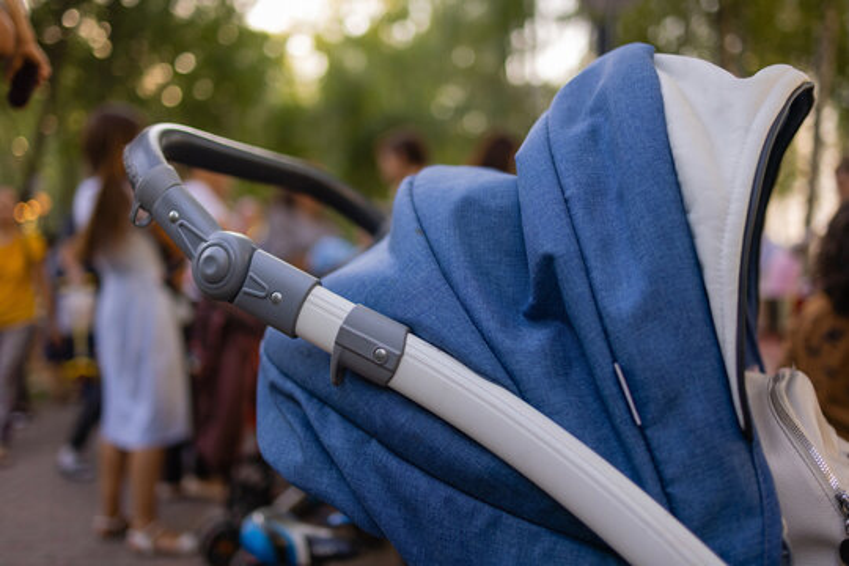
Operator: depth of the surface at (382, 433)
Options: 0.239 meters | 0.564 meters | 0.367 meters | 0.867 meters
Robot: 0.867 meters
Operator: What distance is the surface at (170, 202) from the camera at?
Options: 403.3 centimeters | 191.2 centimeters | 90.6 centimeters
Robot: 90.6 centimeters
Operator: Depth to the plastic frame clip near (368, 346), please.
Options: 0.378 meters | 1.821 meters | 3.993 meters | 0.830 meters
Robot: 0.830 meters
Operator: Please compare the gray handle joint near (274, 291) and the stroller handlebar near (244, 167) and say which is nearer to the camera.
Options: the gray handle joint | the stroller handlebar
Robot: the gray handle joint
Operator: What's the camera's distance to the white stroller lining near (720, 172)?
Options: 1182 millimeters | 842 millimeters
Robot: 842 millimeters
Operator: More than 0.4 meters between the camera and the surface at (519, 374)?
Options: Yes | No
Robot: Yes
